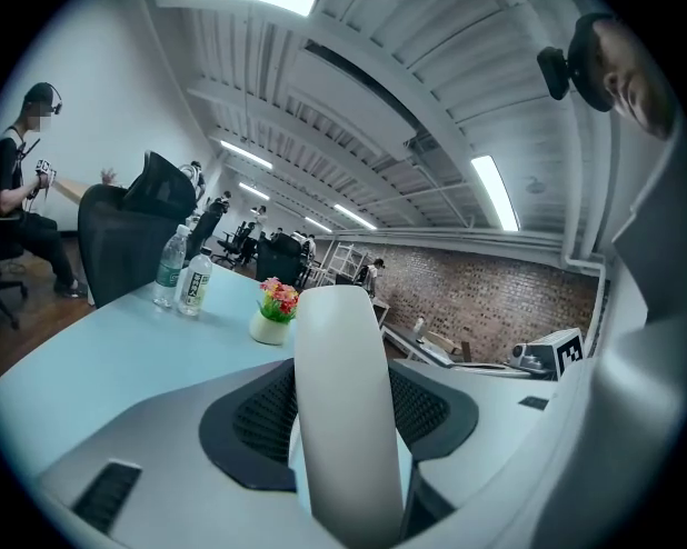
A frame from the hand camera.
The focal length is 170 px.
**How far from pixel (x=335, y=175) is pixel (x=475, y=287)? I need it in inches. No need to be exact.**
144

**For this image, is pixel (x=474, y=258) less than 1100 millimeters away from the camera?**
nope

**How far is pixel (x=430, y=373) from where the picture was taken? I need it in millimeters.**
64

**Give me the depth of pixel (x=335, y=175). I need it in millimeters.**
3533

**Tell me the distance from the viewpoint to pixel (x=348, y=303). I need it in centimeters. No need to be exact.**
10

